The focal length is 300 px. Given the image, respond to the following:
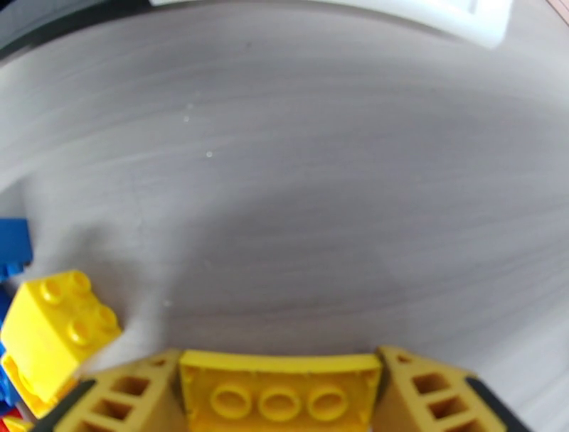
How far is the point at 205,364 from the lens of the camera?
0.076 meters

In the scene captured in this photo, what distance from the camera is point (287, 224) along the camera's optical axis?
0.092 m

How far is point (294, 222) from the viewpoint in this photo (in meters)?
0.092

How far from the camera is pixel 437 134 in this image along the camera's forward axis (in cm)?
9.2

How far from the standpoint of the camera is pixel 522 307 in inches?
3.59

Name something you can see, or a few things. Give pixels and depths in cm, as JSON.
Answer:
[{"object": "yellow lego", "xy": [279, 391], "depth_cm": 7.2}]

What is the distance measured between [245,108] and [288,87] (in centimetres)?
1.6

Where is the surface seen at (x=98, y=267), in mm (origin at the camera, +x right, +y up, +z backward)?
(-67, -18, -93)

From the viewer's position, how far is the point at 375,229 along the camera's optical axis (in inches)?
3.63

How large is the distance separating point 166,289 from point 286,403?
0.053m

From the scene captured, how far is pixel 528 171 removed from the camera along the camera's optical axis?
0.091 m

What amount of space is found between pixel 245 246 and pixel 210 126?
0.041 m

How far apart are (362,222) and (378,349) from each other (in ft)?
0.138

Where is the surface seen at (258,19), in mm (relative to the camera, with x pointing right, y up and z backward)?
(-8, 76, -93)

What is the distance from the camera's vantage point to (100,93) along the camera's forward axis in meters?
0.094
